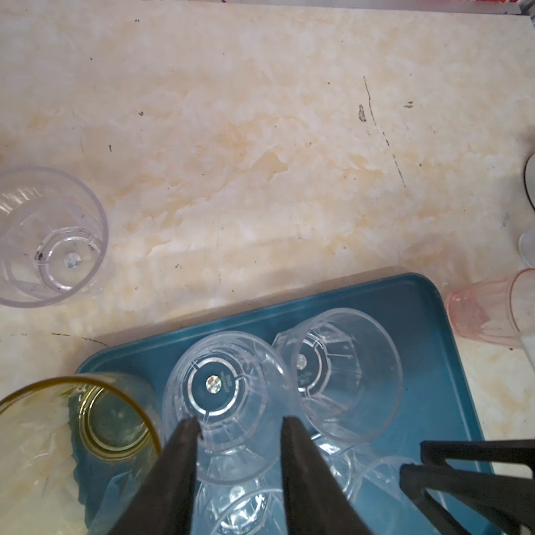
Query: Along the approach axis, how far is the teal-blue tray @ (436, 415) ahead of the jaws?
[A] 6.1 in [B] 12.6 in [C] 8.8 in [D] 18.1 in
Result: [A] 6.1 in
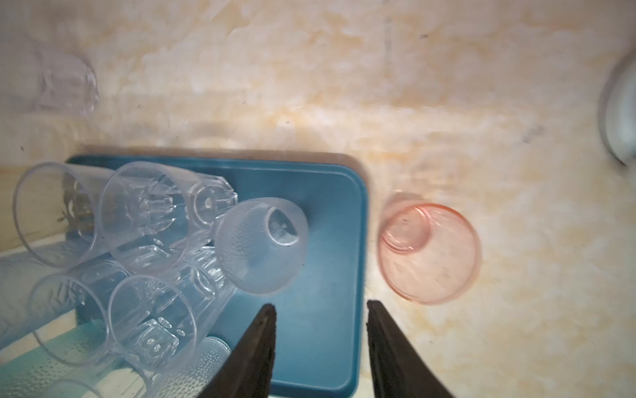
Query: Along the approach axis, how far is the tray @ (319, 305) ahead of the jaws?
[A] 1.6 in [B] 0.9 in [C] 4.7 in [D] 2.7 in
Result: [C] 4.7 in
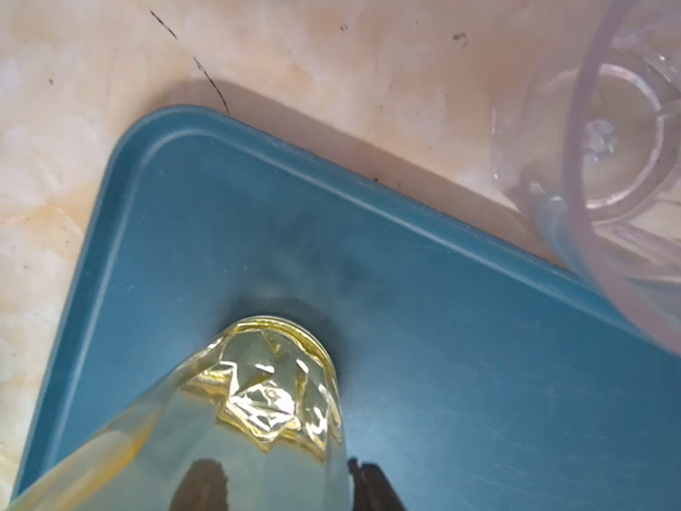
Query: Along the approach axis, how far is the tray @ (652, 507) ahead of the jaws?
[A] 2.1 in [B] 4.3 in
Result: [A] 2.1 in
